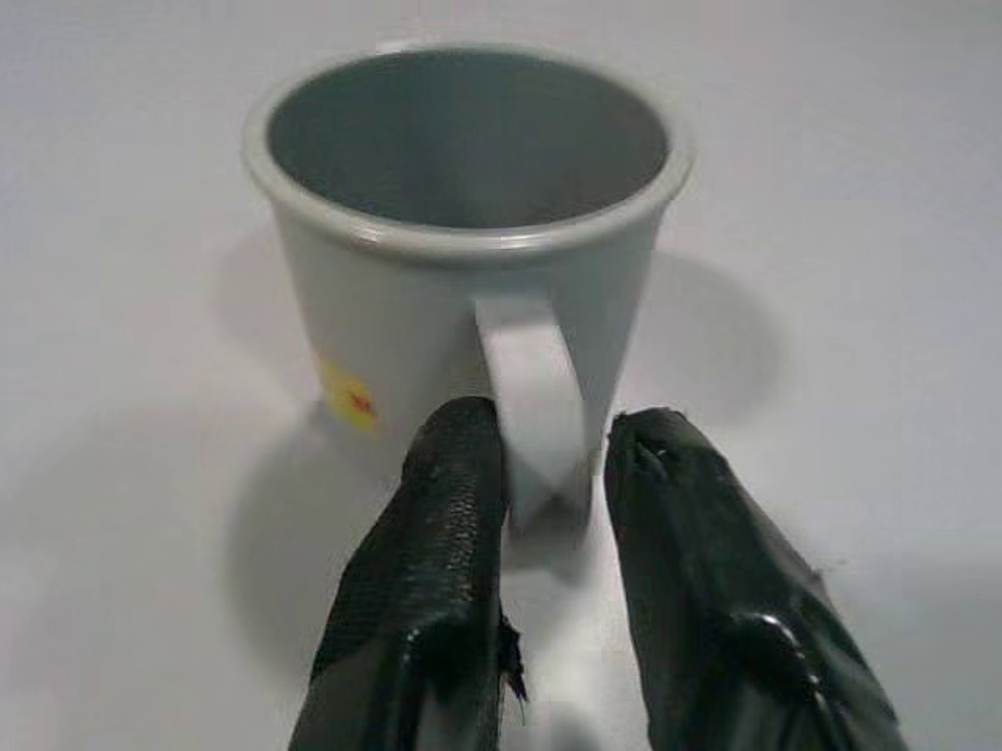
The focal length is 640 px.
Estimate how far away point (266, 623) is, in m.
0.143
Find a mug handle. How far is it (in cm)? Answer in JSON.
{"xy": [529, 366], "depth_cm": 8.8}
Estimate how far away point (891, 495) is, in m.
0.171
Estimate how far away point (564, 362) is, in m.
0.090
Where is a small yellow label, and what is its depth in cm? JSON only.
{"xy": [349, 398], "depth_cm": 14.4}
